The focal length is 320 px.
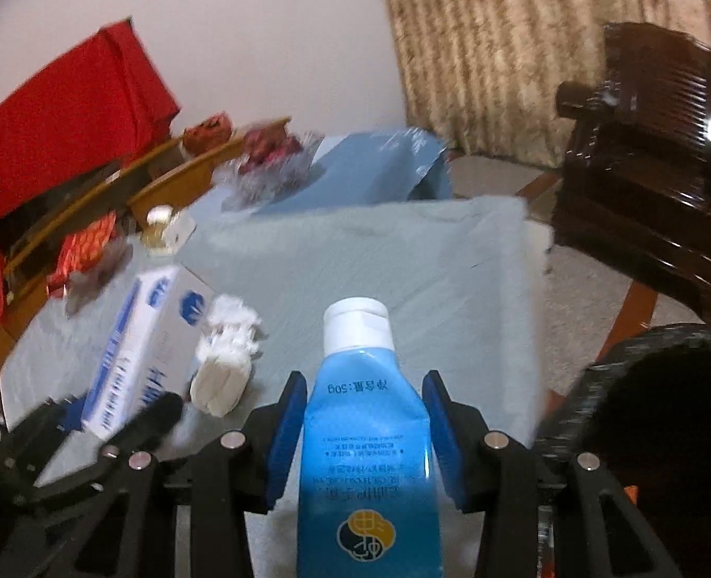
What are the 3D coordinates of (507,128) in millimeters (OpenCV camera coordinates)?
(960, -1035, 1704)

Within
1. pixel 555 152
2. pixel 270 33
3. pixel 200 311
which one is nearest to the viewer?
pixel 200 311

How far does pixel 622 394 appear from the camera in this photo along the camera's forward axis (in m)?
0.17

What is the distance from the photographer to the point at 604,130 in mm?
803

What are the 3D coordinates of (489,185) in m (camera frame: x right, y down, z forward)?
(0.719, -0.564, 1.572)

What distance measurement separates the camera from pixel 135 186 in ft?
3.68

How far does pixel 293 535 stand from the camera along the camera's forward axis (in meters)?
0.16

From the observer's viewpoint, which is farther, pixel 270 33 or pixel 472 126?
pixel 472 126

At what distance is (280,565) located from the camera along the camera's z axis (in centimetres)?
14.6

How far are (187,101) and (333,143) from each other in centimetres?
106.3

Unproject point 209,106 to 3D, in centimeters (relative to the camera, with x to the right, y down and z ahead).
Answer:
(-78.7, -98.6, 140.2)

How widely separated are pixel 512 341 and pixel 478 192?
1526mm

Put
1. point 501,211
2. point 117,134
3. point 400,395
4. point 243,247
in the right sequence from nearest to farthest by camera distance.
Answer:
point 400,395
point 501,211
point 243,247
point 117,134

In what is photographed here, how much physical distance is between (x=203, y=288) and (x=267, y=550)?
175 mm

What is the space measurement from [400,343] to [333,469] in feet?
0.61

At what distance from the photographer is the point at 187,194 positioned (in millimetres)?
1196

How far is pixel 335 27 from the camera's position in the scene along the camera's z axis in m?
1.59

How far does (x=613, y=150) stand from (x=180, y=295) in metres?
1.45

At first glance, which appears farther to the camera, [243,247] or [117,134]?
[117,134]

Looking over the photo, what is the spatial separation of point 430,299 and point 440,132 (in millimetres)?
2239

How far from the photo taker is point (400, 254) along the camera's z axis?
14.32 inches

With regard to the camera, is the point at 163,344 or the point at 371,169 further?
the point at 371,169

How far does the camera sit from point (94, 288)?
56.3 cm
